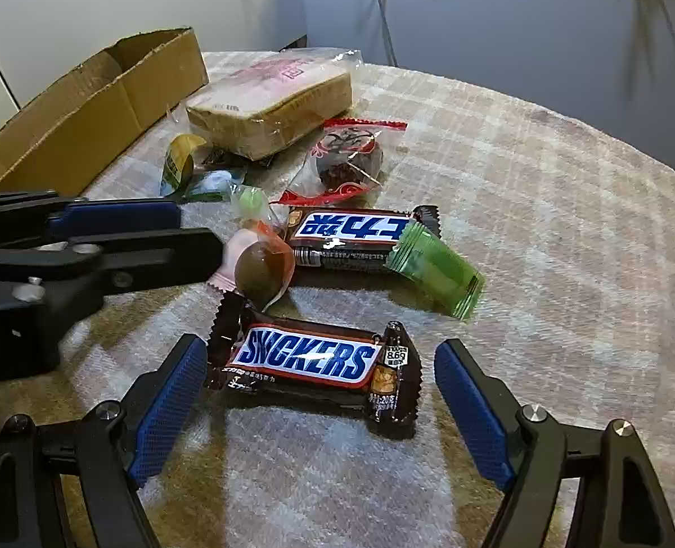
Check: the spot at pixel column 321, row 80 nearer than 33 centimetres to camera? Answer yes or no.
yes

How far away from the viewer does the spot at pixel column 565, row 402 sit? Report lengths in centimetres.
11.8 centimetres from the camera.

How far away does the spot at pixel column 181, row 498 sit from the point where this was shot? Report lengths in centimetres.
The depth is 10.7 centimetres.

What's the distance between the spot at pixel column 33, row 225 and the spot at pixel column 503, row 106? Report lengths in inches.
That's roughly 12.3 inches.

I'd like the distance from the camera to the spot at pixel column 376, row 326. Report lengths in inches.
I'd say 5.8 inches.

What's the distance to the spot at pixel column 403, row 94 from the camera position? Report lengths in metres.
About 0.248 metres from the camera.

